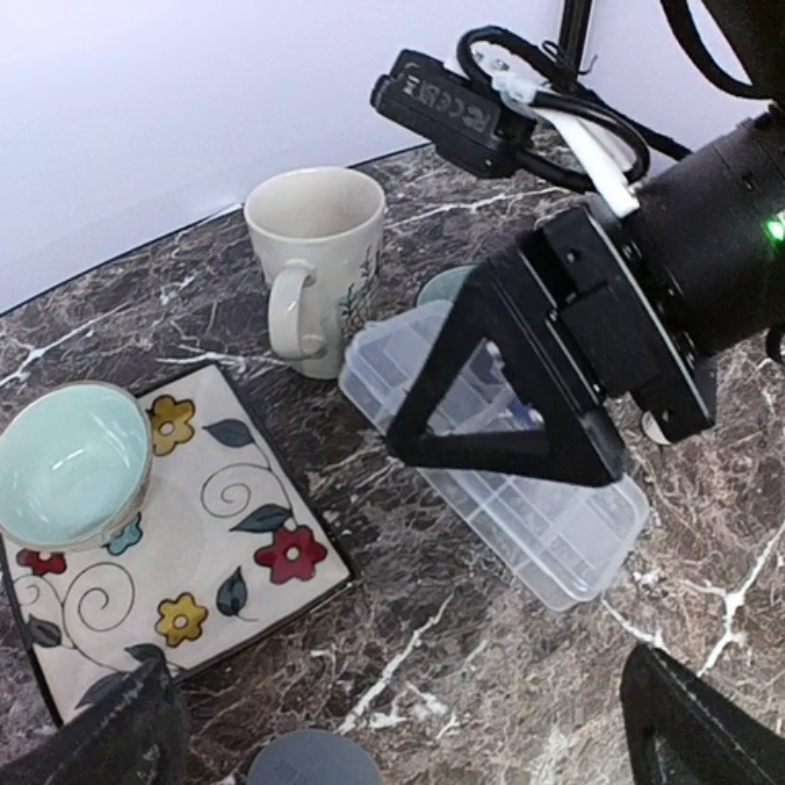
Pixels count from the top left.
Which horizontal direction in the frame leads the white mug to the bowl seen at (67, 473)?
left

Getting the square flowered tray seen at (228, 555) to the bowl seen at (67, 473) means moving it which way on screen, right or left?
left

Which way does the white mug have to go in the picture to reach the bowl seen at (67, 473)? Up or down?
down

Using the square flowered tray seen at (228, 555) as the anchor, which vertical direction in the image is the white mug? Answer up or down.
up

